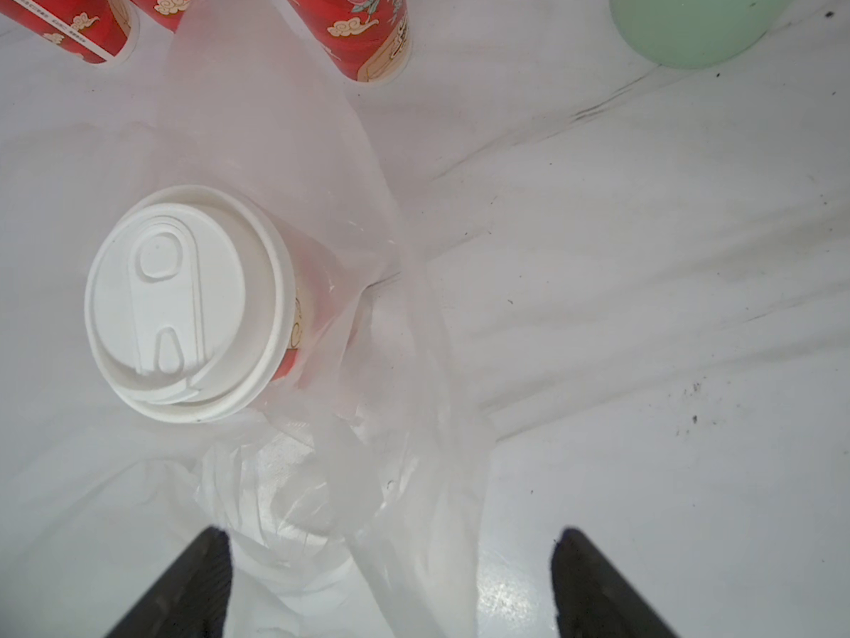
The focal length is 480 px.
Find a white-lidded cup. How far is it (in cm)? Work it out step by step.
Location: (193, 308)
Edge pixels: (179, 186), (201, 421)
Size in pixels = sqrt((201 - 179)**2 + (421 - 186)**2) = 236 px
Physical size ~ 8.6 cm
Distance = focal length * physical size / size in pixels = 480 * 8.6 / 236 = 17.5 cm
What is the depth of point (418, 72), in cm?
35.6
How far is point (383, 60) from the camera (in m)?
0.33
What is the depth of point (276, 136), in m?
0.38
